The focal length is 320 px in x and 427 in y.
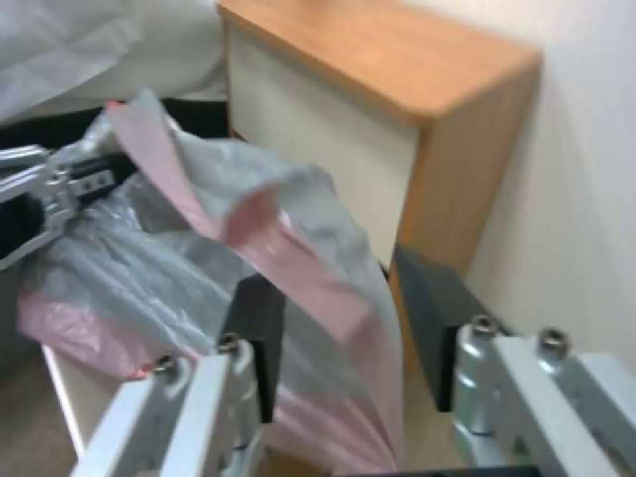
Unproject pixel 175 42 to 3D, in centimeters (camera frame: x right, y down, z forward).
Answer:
(-23.6, -23.7, 51.8)

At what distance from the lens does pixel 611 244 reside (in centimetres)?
49.3

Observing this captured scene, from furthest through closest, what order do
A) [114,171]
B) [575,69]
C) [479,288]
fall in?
[479,288] > [575,69] > [114,171]

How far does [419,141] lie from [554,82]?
0.323m

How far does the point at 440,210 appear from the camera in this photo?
414 millimetres

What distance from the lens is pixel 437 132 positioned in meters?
0.308

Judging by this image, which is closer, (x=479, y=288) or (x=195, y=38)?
(x=195, y=38)

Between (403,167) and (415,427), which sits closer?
(403,167)

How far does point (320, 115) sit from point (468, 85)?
171mm

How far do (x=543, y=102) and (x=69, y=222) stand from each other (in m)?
0.610

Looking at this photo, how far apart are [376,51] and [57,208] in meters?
0.344

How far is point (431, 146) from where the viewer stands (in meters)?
0.313

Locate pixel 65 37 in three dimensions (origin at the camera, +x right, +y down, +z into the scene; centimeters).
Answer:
(-31.1, -18.3, 38.8)

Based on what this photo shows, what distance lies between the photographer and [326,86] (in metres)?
0.382

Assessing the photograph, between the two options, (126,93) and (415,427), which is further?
(415,427)

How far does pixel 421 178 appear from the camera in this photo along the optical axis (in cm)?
33.3

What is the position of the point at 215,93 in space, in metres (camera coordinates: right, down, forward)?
(-0.198, -0.204, 0.603)

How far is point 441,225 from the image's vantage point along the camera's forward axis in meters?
0.438

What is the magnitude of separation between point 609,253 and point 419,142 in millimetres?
407

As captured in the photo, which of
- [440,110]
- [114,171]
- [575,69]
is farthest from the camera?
[575,69]

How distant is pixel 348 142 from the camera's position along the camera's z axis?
0.389 meters

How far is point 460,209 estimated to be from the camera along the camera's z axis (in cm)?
47.0

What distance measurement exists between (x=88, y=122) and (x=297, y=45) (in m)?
0.323
